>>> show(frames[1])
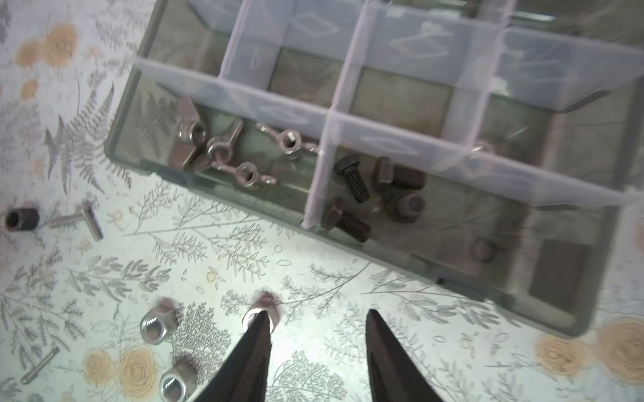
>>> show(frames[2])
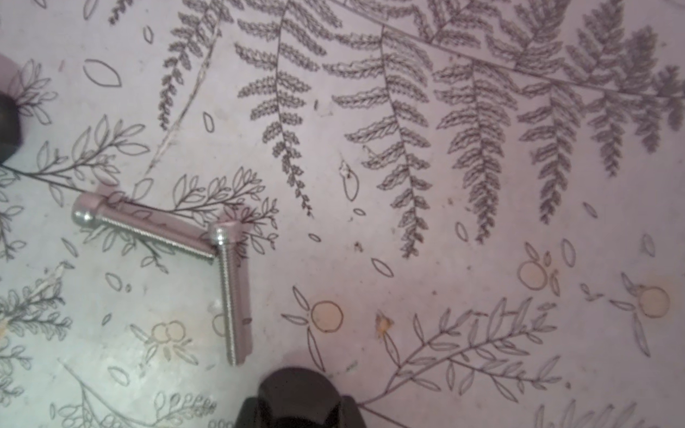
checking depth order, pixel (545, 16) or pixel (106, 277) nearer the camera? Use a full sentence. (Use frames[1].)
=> Of the two, pixel (545, 16) and pixel (106, 277), the one nearest the camera is pixel (545, 16).
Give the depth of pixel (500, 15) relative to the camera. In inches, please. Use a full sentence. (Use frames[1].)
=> From the lens, pixel (500, 15) is about 4.8 inches away.
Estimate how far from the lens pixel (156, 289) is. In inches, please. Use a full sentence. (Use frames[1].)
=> As far as I can tell, pixel (156, 289) is 7.8 inches from the camera.
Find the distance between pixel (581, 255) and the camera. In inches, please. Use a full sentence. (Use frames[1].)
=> The distance from the camera to pixel (581, 255) is 4.6 inches.
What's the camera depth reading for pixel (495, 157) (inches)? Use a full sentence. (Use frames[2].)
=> Relative to the camera, pixel (495, 157) sits at a depth of 4.1 inches.
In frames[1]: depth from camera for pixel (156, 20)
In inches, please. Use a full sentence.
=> The picture puts pixel (156, 20) at a depth of 6.5 inches.
